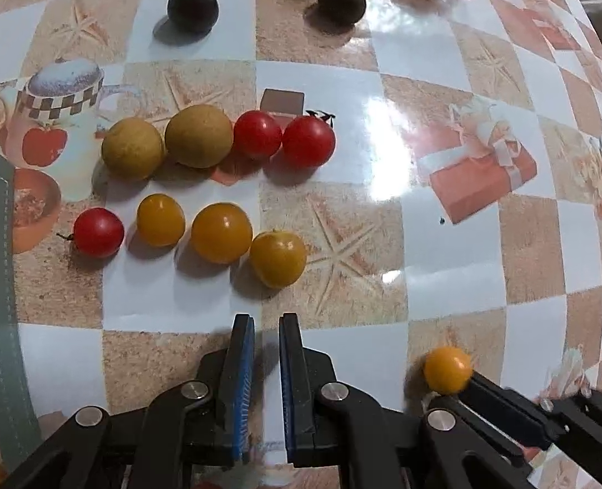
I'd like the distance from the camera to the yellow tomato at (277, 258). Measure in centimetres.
Around 12.5 centimetres.

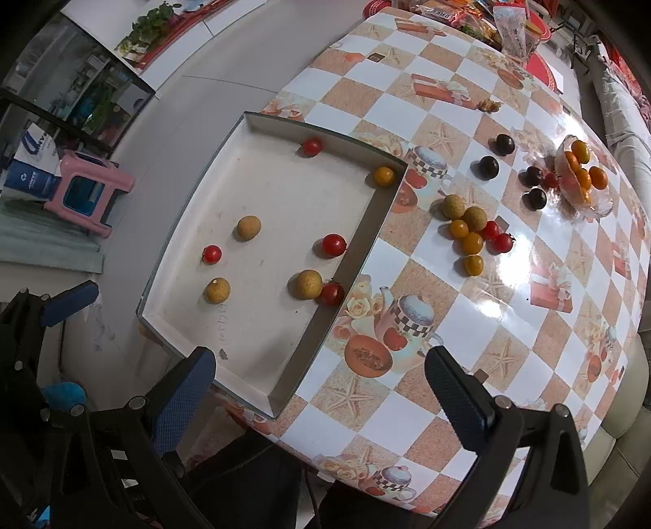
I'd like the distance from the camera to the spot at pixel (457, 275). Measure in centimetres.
Around 24.1 centimetres.

